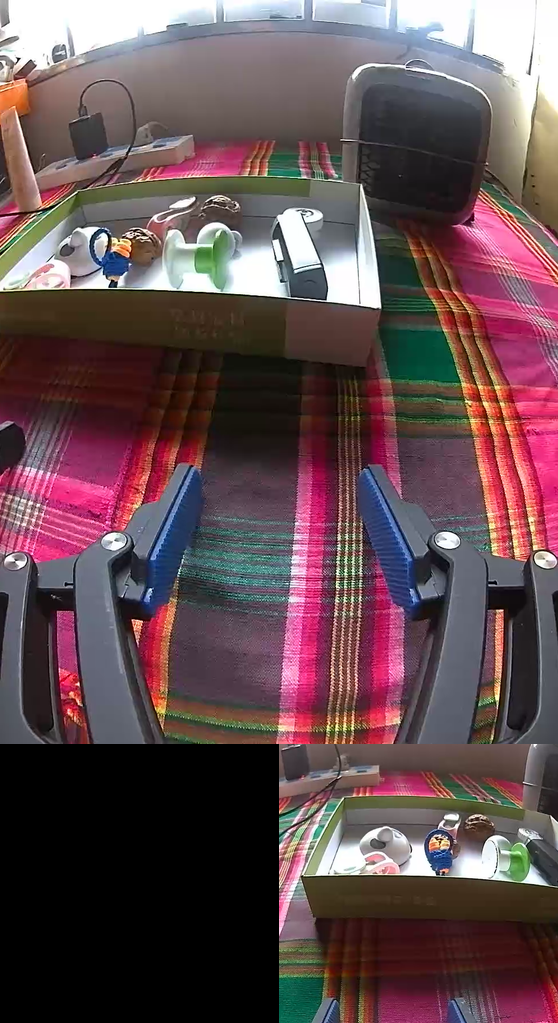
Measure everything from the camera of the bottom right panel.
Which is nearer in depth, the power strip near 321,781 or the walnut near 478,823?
the walnut
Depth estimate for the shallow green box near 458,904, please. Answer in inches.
6.1 inches
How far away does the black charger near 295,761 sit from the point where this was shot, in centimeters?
37.5 centimeters
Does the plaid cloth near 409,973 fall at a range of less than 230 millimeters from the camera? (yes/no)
yes
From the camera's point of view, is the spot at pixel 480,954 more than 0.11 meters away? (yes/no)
yes
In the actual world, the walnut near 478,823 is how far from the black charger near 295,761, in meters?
0.349 meters
